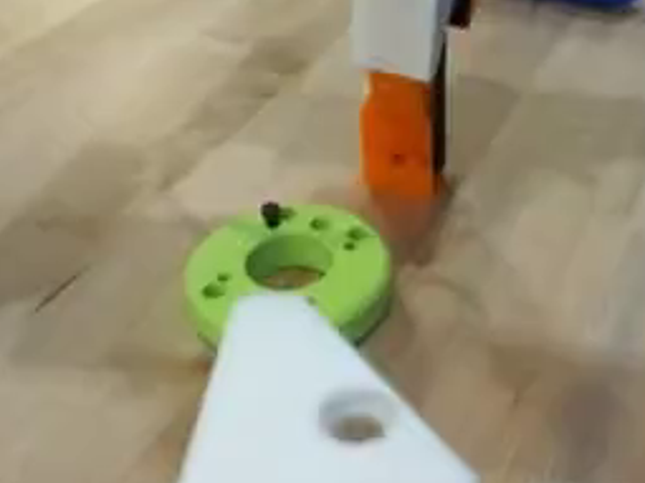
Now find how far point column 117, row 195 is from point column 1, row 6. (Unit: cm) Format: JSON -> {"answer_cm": 26.6}
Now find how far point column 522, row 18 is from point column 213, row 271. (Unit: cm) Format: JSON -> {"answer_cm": 33.5}
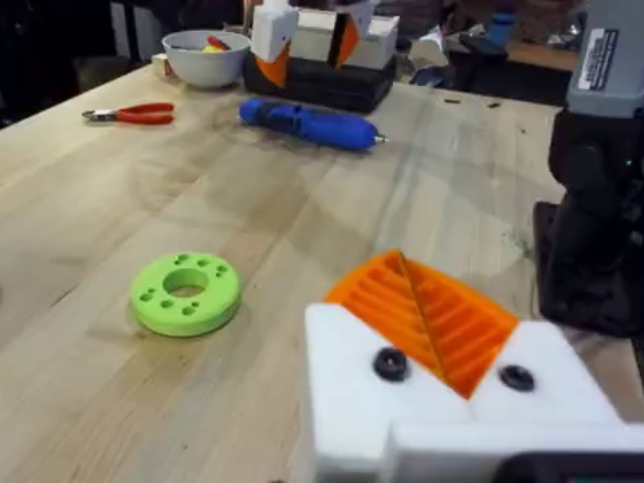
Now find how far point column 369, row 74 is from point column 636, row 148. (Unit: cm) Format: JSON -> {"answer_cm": 46.0}
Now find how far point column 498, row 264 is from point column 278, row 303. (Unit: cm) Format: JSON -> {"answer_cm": 22.4}
